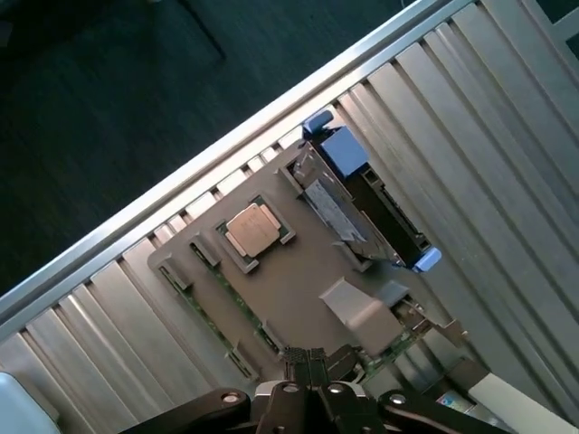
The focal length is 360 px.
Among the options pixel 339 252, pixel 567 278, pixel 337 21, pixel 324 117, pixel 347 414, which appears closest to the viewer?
pixel 347 414

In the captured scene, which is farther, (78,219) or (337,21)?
(337,21)

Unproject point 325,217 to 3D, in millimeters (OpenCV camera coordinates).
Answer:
(35, -4, 341)

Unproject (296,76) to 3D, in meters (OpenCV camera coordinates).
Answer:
(0.027, -0.511, 1.253)

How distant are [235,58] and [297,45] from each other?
223mm

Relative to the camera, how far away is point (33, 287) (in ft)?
1.18

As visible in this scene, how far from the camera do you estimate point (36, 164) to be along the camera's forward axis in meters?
1.19

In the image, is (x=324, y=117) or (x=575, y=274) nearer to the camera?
(x=324, y=117)

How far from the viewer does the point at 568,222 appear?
0.40 m

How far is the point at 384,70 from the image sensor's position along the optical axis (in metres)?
0.39

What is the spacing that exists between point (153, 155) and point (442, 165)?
1.05 meters

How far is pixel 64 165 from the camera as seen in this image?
3.915 ft

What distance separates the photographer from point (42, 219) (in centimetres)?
118.0

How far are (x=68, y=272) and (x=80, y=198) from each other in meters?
0.96

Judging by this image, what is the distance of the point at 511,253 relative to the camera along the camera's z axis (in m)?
0.39

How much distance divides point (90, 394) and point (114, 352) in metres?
0.05

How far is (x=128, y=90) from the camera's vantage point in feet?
4.00

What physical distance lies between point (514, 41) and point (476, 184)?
0.562ft

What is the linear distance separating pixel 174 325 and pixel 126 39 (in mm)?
1222

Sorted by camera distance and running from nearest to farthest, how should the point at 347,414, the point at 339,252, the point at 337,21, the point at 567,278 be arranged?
the point at 347,414 < the point at 339,252 < the point at 567,278 < the point at 337,21

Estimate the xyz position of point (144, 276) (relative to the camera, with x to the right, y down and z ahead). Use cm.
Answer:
(-14.9, 5.7, 36.6)

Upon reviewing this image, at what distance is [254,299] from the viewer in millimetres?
364

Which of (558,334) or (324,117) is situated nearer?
(324,117)
